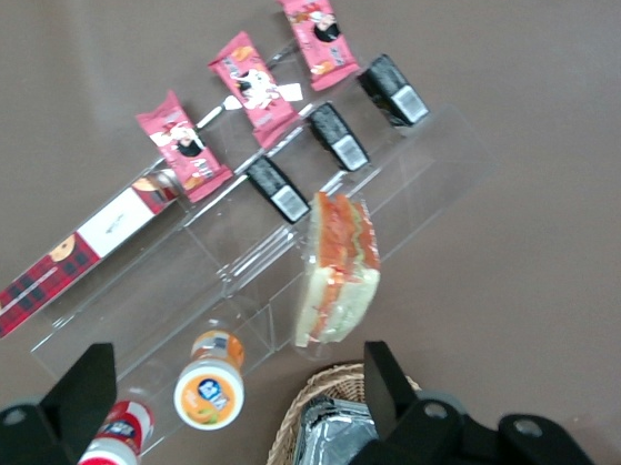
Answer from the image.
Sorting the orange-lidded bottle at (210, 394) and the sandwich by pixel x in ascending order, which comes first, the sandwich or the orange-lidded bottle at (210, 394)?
the orange-lidded bottle
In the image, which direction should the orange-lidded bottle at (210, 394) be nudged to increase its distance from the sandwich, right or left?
left
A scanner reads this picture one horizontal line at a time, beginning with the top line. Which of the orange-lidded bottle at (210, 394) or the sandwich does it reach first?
the sandwich
